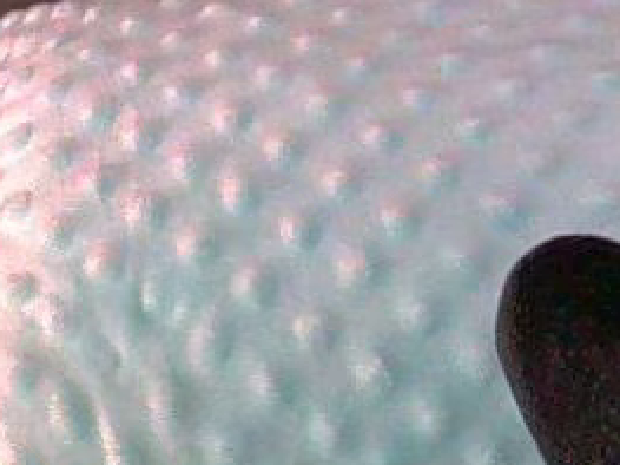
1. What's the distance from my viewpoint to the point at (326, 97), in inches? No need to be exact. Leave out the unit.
10
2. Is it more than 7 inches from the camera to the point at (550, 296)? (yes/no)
No.
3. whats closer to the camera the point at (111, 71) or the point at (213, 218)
point at (213, 218)
